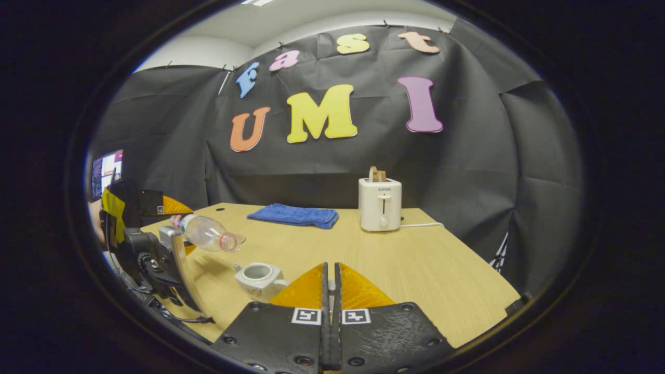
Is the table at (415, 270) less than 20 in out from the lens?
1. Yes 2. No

1

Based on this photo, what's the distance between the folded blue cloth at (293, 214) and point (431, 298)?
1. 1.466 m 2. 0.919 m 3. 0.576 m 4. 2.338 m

3

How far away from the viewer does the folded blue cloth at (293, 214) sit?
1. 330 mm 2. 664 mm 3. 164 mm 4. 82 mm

2

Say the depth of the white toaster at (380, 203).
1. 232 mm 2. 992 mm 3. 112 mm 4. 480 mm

4

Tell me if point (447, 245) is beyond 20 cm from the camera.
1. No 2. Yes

2

